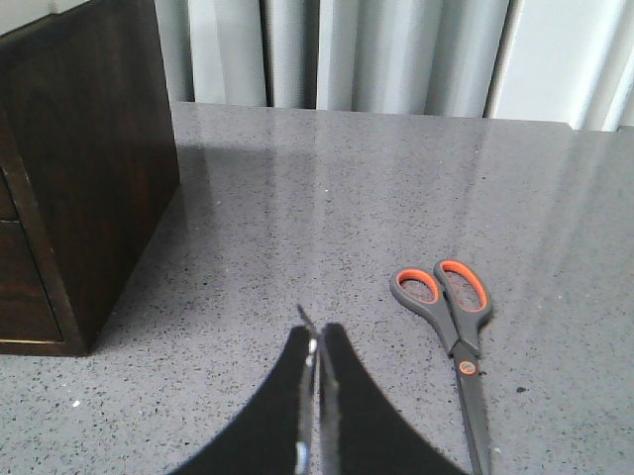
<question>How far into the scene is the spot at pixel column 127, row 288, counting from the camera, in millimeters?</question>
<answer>399 mm.</answer>
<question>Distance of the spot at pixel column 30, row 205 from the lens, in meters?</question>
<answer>0.268 m.</answer>
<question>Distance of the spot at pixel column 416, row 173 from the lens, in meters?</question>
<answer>0.584 m.</answer>
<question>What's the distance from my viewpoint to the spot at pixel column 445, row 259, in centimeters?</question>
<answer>43.1 cm.</answer>
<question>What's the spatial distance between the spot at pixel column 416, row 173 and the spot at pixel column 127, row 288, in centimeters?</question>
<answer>35.0 cm.</answer>
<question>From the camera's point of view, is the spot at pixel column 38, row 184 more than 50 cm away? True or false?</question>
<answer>False.</answer>
